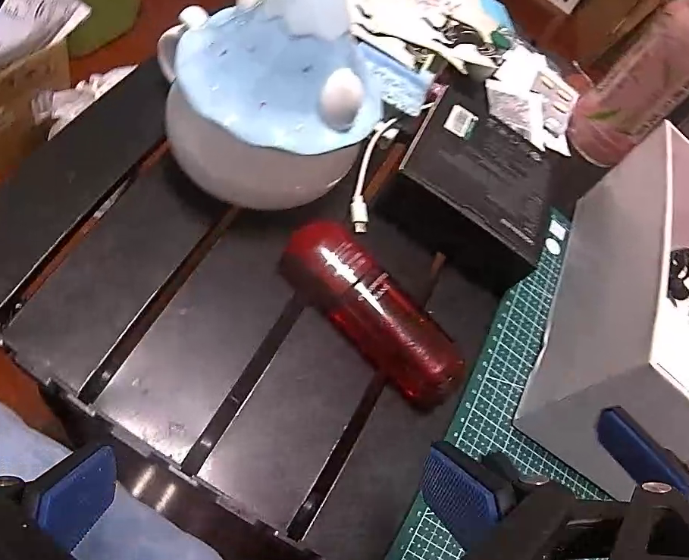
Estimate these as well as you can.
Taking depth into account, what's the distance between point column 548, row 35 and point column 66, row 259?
176.7 centimetres
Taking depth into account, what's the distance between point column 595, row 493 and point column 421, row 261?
18.8 centimetres
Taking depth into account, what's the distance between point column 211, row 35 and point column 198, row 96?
3.9 centimetres
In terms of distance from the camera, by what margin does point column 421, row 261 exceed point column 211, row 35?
Point column 421, row 261 is 8.5 centimetres farther back.
